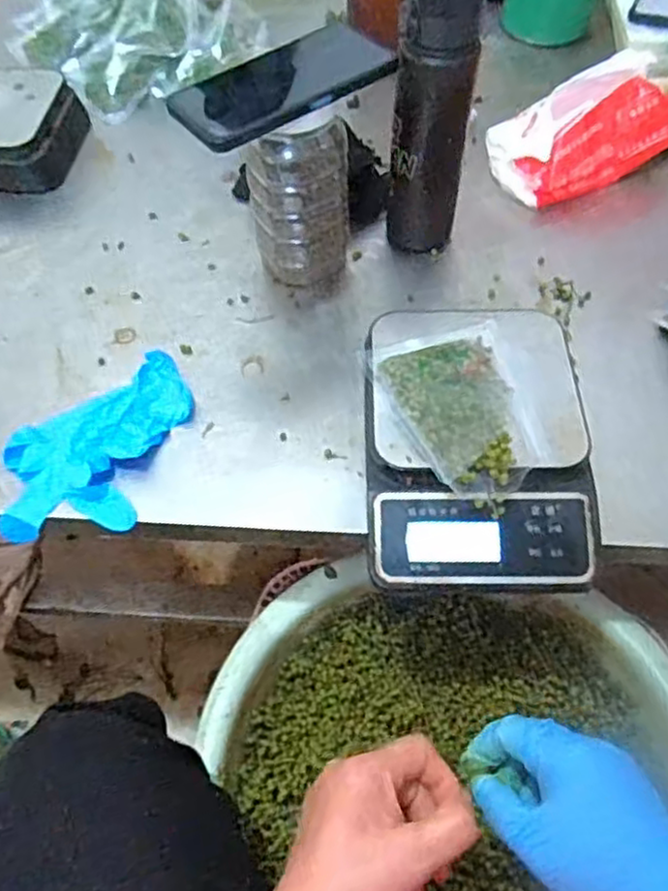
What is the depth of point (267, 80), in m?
0.516
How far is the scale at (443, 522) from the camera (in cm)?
50.2
